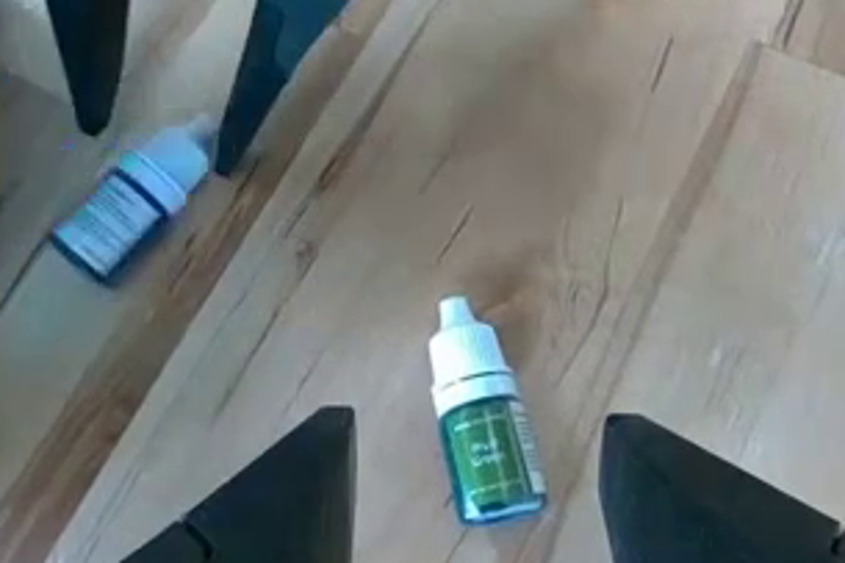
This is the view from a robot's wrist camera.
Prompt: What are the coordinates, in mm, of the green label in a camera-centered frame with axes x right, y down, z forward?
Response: [14, 26, 184]

